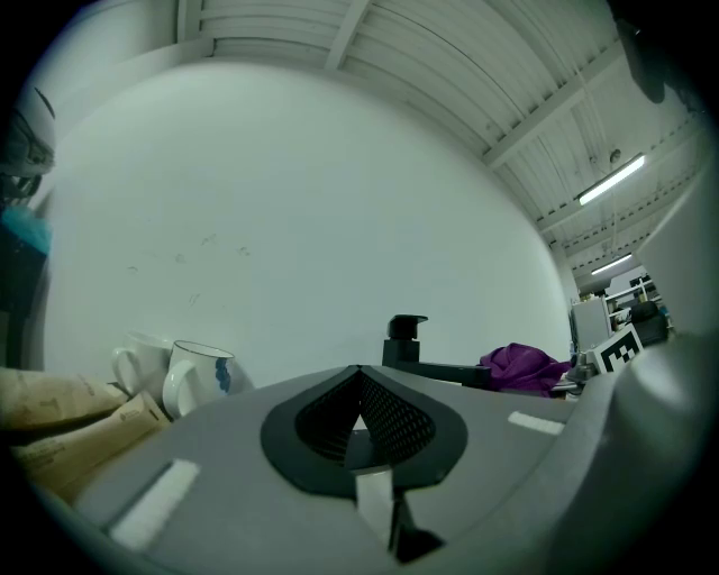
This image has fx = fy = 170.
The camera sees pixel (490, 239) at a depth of 25.7 in.
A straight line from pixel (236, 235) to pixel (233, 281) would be 3.3 in long.
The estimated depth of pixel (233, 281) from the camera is 9.0 in.
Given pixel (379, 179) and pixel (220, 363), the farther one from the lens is pixel (379, 179).
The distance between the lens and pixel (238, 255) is 9.5 in.
